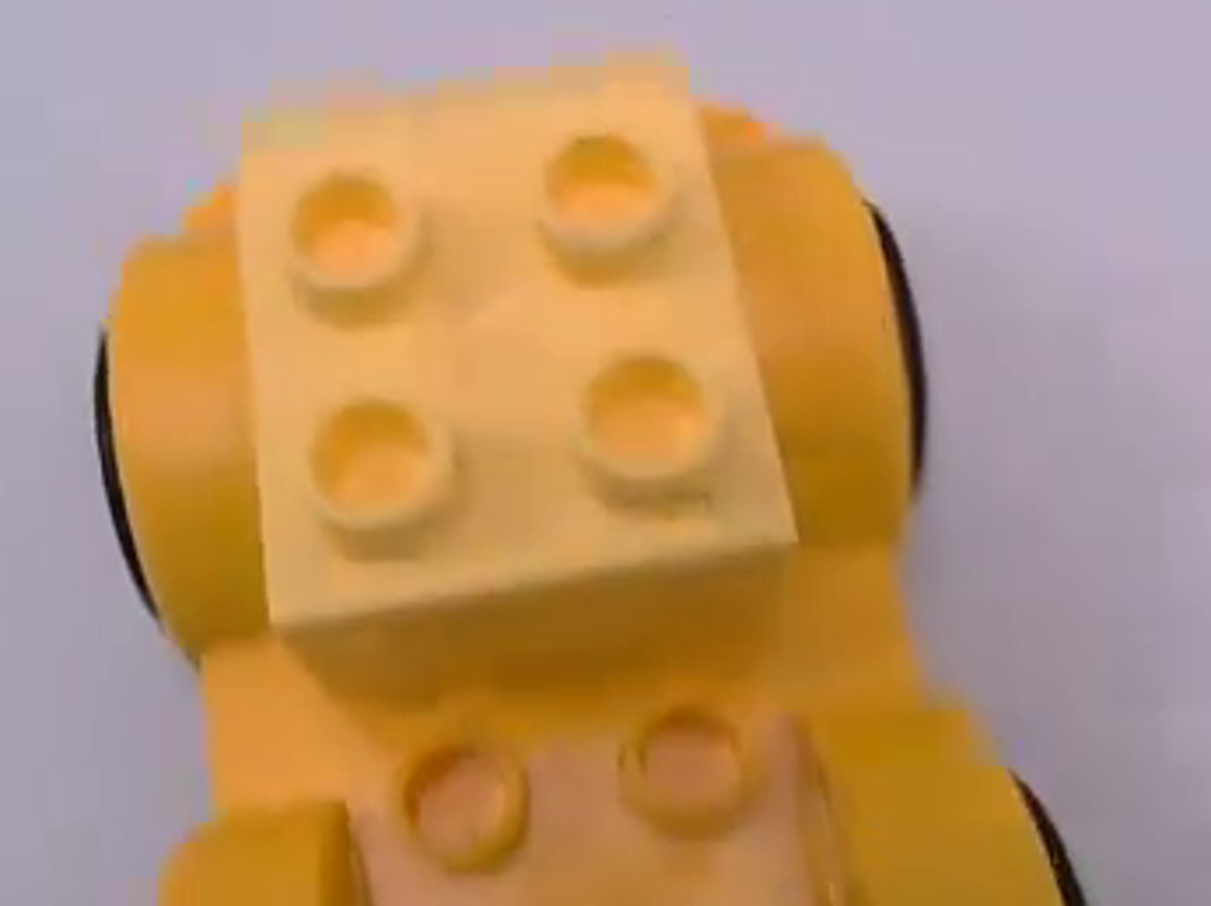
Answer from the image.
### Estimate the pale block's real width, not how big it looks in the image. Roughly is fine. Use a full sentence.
The pale block is approximately 3 cm in width.

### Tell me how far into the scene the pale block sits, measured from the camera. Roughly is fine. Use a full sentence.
The pale block appears at a camera distance of 9 cm.

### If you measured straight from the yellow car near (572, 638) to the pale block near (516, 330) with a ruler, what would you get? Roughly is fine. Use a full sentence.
The straight-line distance between the yellow car and the pale block is 2 cm.

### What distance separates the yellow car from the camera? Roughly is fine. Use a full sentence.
The yellow car sits 9 cm from the camera.

